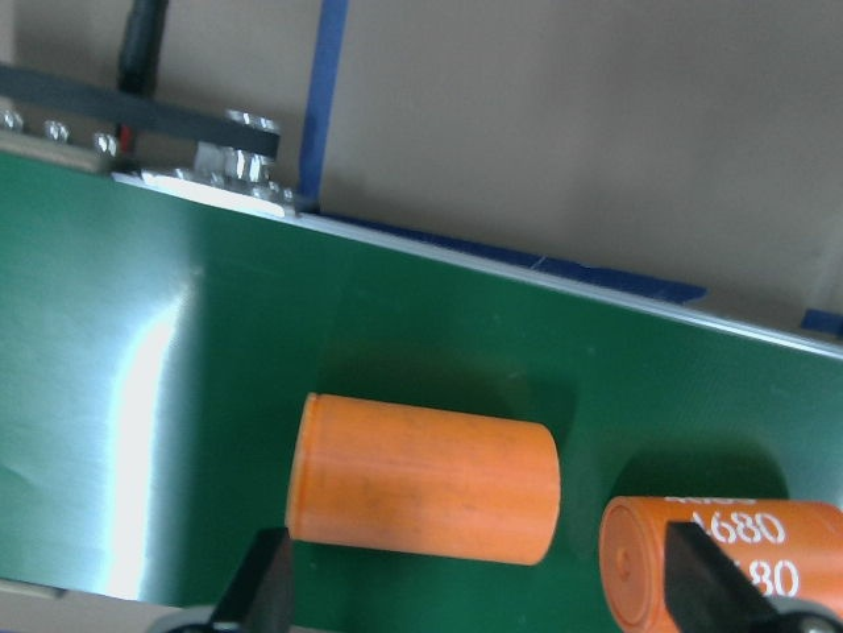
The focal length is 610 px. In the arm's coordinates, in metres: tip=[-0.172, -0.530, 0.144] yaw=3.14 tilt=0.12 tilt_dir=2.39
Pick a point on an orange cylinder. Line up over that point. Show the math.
Orange cylinder: at (397, 478)
Spot straight below the gripper: (451, 465)
Gap right in the image ≈ -0.018 m
Gap up in the image ≈ -0.002 m
Image right, in the arm's axes = (cos(yaw), sin(yaw)) = (cos(3.14), sin(3.14)) = (-1.000, 0.002)
Image up, in the arm's axes = (-sin(yaw), cos(yaw)) = (-0.002, -1.000)
Move = gap right · image right + gap up · image up = -0.018 · (-1.000, 0.002) + (-0.002) · (-0.002, -1.000) = (0.018, 0.002) m
New position = tip + move = (-0.172, -0.530) + (0.018, 0.002) = (-0.154, -0.528) m
Distance to move = √(0.018² + 0.002²) = 0.018 m
Lined up before the move (within 0.02 m)? 0.018 < 0.02, so yes
